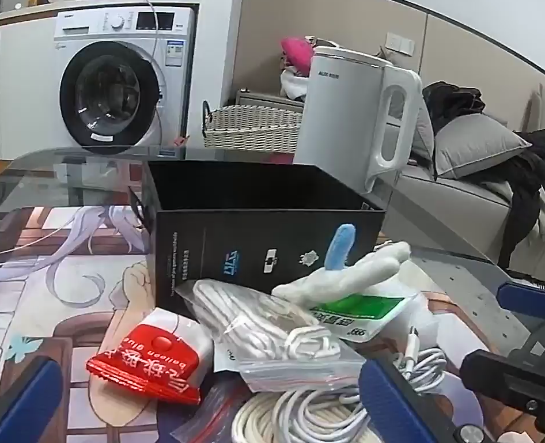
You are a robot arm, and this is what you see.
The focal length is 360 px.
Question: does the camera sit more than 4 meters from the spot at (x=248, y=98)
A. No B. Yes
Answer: A.

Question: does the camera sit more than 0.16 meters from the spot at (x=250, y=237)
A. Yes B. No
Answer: A.

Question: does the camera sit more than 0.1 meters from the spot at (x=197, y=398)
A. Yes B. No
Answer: A.

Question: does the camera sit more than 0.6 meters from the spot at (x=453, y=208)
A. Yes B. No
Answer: A.

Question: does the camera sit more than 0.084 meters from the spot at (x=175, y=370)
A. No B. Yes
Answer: B.

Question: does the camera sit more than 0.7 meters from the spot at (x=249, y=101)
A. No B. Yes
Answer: B.

